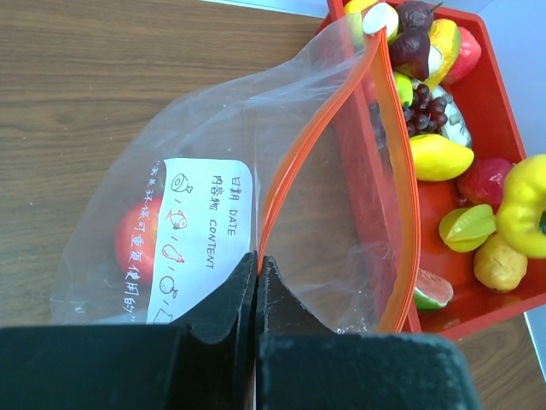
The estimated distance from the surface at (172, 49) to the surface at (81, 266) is 255 millimetres.
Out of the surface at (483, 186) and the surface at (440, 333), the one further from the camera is the surface at (483, 186).
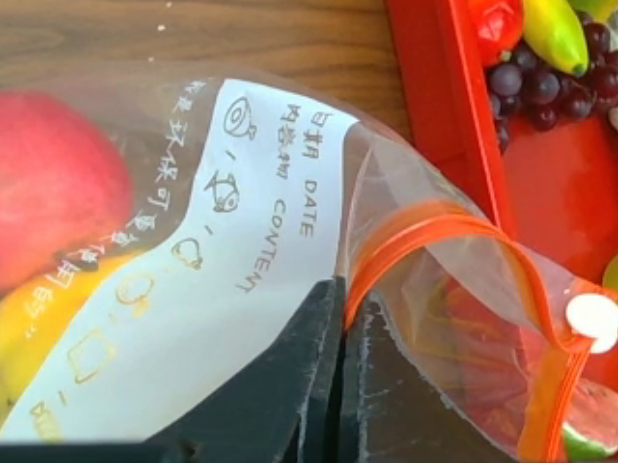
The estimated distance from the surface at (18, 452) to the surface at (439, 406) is 62 millimetres.
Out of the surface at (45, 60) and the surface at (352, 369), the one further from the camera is the surface at (45, 60).
